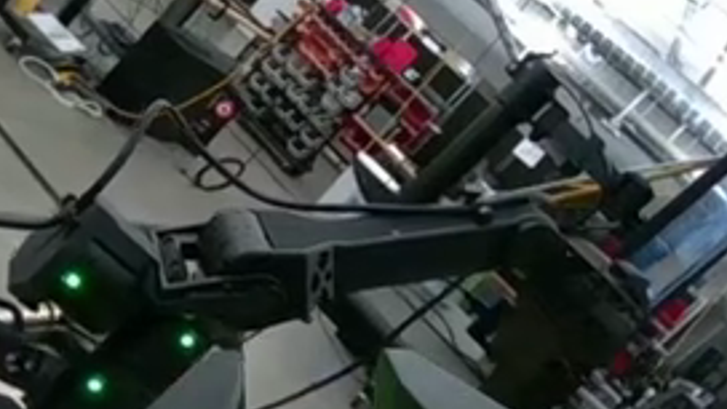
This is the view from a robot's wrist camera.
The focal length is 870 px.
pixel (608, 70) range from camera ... 200.4 inches
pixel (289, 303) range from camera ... 20.6 inches
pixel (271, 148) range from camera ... 204.2 inches
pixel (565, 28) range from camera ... 200.5 inches
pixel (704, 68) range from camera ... 196.2 inches
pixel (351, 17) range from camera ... 198.1 inches
